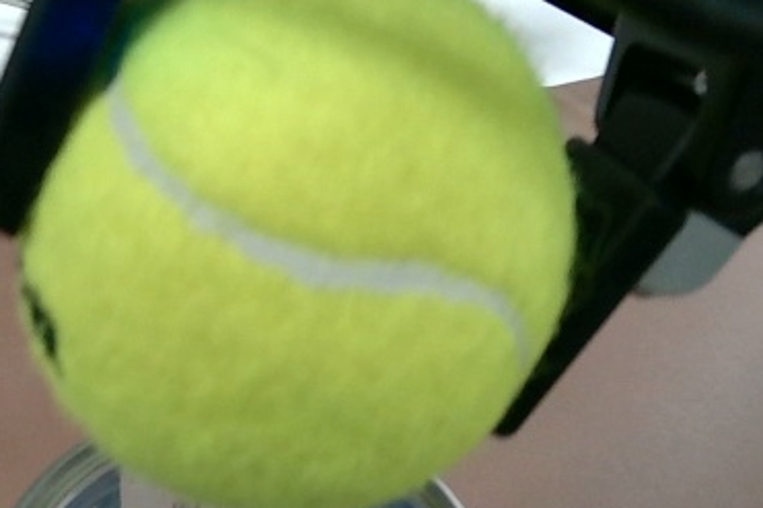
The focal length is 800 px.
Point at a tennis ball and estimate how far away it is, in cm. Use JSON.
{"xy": [299, 237], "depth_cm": 8.2}
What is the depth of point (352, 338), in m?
0.085
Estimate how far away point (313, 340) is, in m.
0.084
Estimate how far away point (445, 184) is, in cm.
8.2
